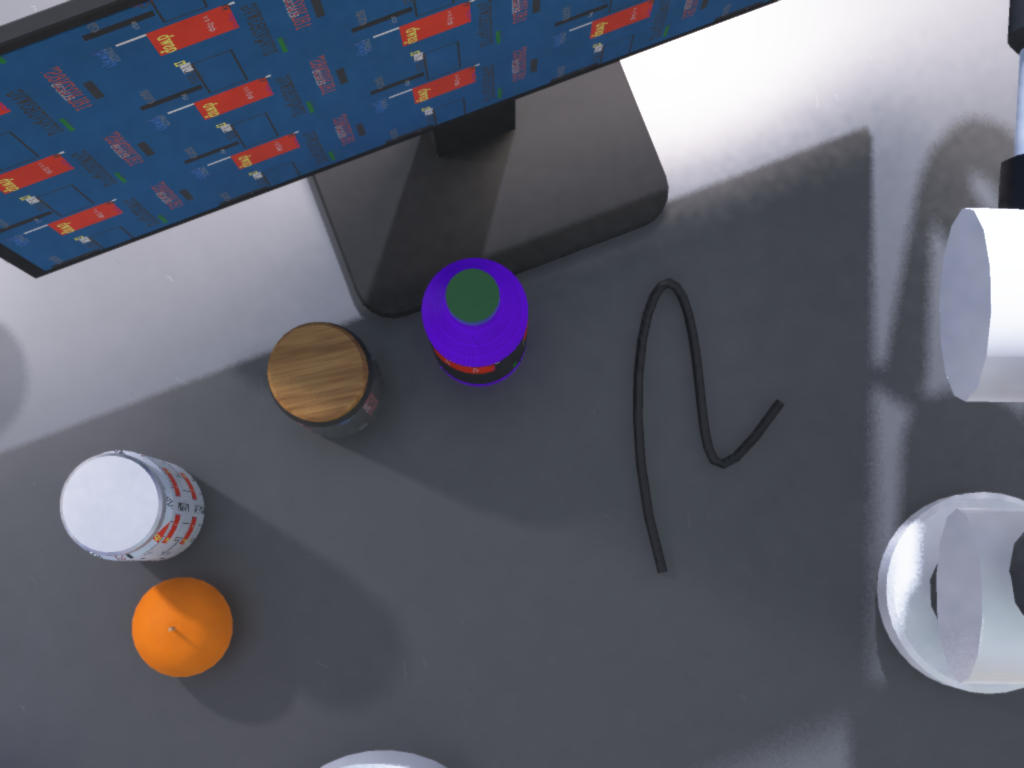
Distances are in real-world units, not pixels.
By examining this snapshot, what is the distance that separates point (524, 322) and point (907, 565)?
297mm

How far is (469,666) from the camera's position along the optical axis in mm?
1085

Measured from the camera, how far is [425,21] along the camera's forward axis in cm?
80.7

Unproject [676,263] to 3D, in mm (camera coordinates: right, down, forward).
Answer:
(110, -80, 1113)

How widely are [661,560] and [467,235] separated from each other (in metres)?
0.248

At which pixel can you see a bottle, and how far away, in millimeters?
(476,321), 924 millimeters

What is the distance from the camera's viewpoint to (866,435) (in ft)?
3.612

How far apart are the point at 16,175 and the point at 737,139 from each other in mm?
508

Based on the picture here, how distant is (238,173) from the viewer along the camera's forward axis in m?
0.937

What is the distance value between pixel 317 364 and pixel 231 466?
141 mm

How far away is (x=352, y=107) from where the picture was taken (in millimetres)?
897

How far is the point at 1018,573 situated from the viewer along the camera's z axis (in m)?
0.871

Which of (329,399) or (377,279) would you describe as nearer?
(329,399)

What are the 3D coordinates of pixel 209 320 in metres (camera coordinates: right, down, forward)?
(-0.201, -0.042, 1.109)

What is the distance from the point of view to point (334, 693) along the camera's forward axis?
1.083 metres

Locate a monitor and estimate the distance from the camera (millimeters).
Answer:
(326,95), 860 millimeters

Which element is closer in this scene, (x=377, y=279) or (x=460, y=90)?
(x=460, y=90)

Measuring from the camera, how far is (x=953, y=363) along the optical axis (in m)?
0.851

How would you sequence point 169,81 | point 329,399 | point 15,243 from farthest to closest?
point 329,399, point 15,243, point 169,81
